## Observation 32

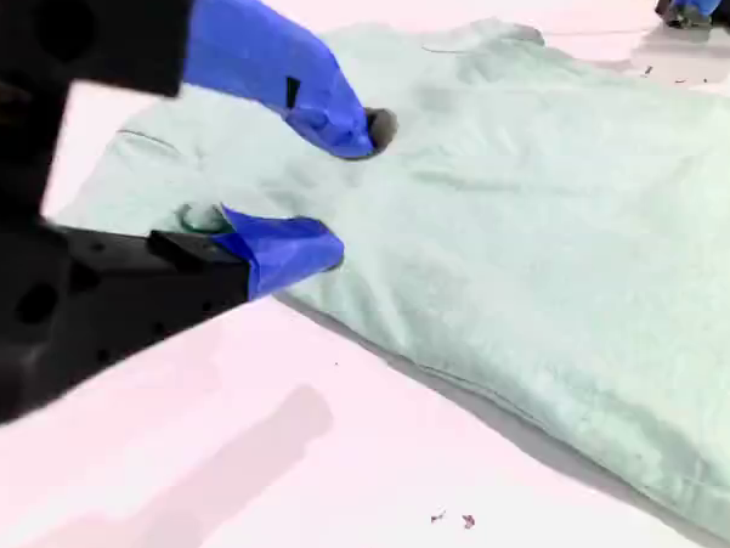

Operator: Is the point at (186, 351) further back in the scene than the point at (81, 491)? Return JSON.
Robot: {"result": true}
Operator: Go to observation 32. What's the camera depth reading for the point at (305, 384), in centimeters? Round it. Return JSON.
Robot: {"result_cm": 16}
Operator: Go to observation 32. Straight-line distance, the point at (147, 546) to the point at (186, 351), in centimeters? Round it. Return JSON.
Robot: {"result_cm": 6}
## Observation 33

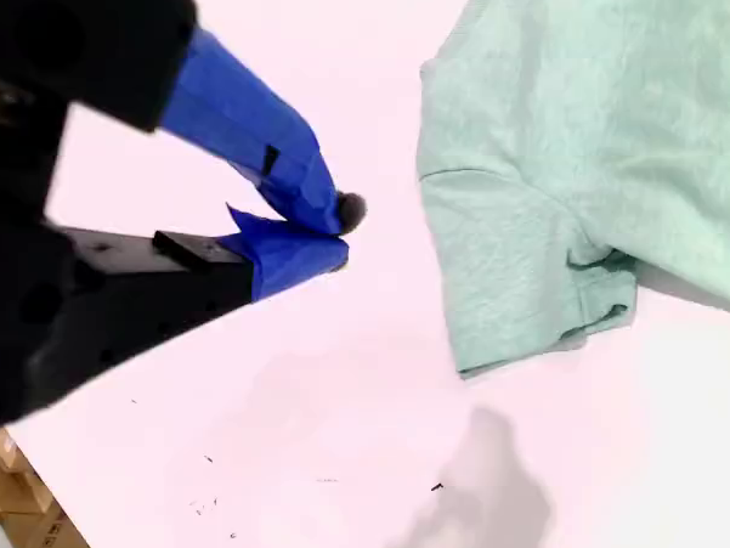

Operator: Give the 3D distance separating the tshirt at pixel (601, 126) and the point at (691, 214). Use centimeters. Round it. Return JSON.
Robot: {"result_cm": 4}
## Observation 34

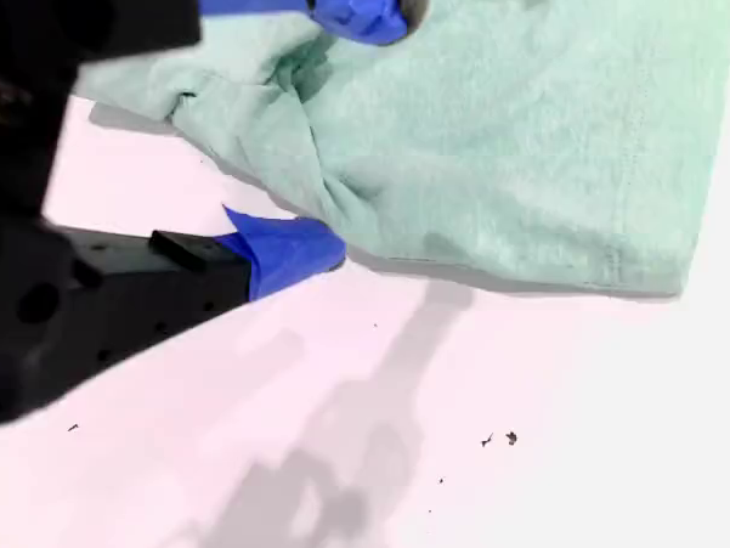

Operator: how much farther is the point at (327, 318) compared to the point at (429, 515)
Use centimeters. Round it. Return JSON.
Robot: {"result_cm": 4}
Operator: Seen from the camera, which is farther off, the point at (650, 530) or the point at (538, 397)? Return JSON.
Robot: {"result": "point at (538, 397)"}
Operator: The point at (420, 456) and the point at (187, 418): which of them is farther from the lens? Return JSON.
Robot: {"result": "point at (187, 418)"}
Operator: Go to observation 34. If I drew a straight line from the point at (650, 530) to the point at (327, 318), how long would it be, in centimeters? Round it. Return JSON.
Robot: {"result_cm": 11}
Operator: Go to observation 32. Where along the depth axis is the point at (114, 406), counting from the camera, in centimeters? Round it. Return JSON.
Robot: {"result_cm": 15}
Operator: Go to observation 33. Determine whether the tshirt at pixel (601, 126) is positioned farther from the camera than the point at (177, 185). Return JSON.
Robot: {"result": false}
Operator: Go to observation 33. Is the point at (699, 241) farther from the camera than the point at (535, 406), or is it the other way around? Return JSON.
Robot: {"result": "point at (535, 406)"}
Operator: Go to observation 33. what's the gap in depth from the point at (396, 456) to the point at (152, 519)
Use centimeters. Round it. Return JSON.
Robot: {"result_cm": 9}
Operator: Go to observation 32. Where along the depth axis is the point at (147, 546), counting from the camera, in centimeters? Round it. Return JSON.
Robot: {"result_cm": 13}
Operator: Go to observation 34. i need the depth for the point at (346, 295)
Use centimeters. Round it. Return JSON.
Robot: {"result_cm": 19}
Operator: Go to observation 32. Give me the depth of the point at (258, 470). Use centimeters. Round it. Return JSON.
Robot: {"result_cm": 14}
